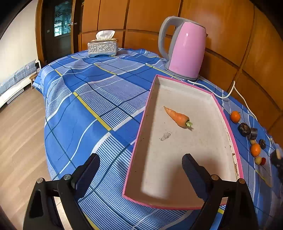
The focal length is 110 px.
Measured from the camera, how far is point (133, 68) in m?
0.37

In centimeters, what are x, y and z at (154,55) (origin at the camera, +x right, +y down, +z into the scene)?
(7.8, -38.3, 52.8)

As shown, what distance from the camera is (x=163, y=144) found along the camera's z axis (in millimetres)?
165

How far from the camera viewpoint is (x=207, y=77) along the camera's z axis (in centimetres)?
44.3

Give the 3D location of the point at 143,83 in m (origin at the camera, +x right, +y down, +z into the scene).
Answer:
(0.008, -0.114, 0.297)

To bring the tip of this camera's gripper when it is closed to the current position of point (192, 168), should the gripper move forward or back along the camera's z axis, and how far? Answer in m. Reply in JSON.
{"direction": "back", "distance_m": 0.046}

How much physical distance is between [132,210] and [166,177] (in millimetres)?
77

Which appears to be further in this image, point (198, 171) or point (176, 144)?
point (176, 144)

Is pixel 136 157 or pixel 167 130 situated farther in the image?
pixel 167 130

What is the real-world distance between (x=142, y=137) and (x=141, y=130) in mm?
12

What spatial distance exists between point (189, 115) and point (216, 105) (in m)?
0.10

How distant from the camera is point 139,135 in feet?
0.46

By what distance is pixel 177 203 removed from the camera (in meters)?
0.10

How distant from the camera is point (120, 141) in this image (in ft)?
0.52

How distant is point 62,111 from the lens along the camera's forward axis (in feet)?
0.68

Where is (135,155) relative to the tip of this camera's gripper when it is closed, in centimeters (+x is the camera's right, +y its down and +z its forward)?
(-0.7, 1.0, 1.5)

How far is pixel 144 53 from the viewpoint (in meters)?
0.56

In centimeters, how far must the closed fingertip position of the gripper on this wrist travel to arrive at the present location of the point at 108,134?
6.3

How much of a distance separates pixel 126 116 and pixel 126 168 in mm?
92

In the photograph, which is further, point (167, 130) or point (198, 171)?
point (167, 130)

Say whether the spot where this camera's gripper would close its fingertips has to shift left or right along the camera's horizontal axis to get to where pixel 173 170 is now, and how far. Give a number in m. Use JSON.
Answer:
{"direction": "right", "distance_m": 0.046}

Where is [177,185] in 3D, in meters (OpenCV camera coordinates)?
(0.050, 0.083, 0.122)

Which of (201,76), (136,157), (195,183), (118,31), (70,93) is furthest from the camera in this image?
(118,31)

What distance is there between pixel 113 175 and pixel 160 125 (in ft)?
0.38

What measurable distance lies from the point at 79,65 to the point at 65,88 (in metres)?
0.20

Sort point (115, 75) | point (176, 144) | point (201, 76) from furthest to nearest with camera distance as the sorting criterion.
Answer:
point (201, 76) > point (115, 75) > point (176, 144)

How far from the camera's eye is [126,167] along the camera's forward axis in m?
0.14
